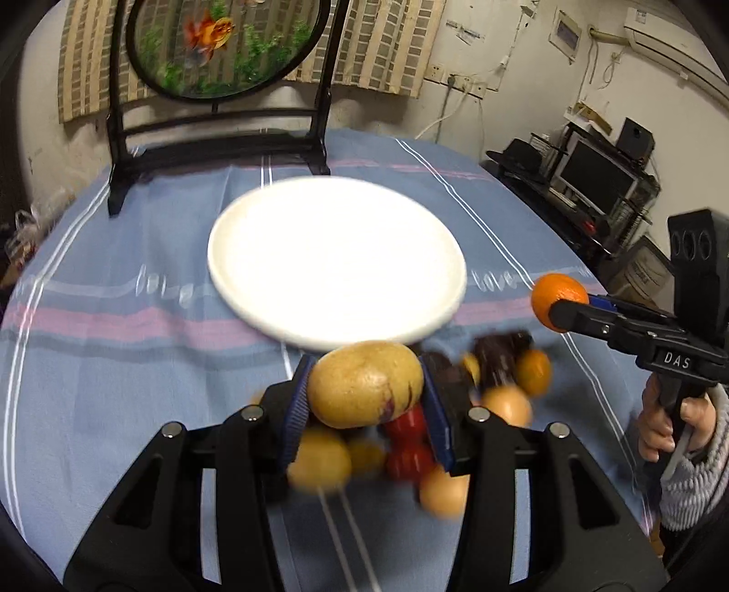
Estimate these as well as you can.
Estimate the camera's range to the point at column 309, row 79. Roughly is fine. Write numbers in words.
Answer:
seventy-five centimetres
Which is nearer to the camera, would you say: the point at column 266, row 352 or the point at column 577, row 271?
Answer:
the point at column 266, row 352
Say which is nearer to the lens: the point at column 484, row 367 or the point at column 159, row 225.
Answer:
the point at column 484, row 367
